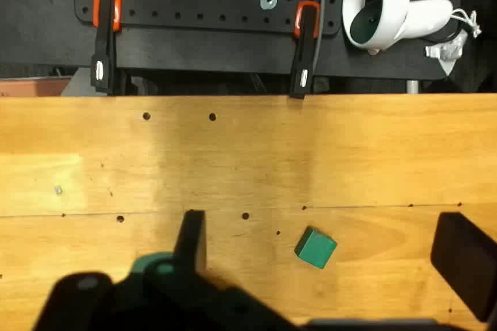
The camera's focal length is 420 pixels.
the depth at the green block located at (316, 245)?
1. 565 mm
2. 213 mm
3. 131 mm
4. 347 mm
1
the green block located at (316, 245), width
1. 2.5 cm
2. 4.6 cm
2
